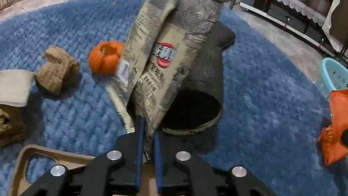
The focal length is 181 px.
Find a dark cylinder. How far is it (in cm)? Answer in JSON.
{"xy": [203, 89], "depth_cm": 11.9}
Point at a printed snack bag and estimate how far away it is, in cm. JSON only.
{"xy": [163, 60], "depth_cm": 10.4}
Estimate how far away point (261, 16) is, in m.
1.713
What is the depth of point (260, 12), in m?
1.642
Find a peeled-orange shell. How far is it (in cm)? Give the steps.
Location: (106, 60)
Edges: (99, 74), (110, 40)
Apparent size = √((110 − 99)² + (74 − 40)²) = 36 px
True size ≈ 4.0 cm
Distance = focal length × true size / apparent size = 181 × 4.0 / 36 = 20.1 cm
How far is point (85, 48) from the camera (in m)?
0.228
